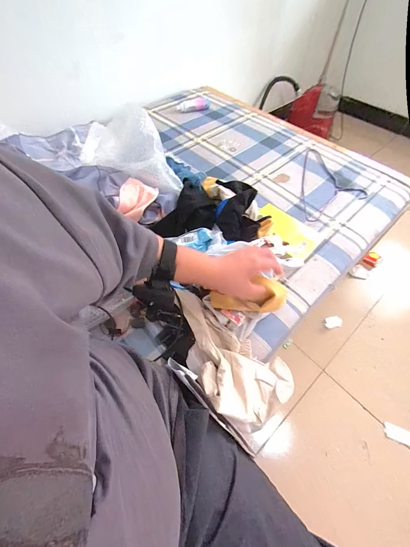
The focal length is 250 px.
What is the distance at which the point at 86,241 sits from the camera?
0.723ft

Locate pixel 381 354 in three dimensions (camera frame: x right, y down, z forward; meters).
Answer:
(0.737, 0.338, 1.026)

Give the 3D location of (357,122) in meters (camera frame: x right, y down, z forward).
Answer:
(1.256, -1.246, 2.028)

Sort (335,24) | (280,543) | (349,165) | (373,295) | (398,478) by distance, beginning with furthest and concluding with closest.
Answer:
(335,24) > (373,295) > (349,165) > (398,478) > (280,543)

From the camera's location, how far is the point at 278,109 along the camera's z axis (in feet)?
6.372

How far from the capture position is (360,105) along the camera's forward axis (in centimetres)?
197.3

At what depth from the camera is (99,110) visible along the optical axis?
111.8cm

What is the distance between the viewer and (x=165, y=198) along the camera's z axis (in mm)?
636

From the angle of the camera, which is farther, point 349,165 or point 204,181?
point 349,165

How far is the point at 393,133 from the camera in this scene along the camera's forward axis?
205.8 cm

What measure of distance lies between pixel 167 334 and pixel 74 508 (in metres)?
0.427

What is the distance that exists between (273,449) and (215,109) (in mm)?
1473

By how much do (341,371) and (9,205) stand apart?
1154 millimetres

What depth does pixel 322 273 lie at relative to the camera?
69.3 centimetres

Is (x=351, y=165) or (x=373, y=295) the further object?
(x=373, y=295)

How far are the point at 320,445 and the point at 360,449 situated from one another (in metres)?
0.130

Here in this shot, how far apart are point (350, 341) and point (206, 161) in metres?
0.949

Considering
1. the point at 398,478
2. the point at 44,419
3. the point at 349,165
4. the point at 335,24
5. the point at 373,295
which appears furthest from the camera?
the point at 335,24

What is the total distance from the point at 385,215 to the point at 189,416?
87.6cm

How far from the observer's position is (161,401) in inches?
14.11

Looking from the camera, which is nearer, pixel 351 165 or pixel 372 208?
pixel 372 208

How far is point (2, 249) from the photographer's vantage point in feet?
0.474

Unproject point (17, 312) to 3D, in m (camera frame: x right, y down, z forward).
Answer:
(-0.105, 0.022, 0.138)
